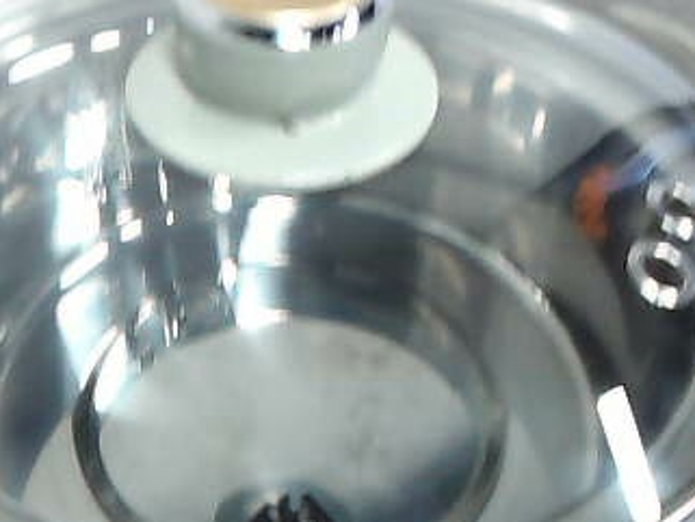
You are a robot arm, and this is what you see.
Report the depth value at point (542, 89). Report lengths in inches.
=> 11.2
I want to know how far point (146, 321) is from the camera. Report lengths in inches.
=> 11.6
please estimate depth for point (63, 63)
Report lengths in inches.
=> 11.7
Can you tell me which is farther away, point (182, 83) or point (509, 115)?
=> point (509, 115)
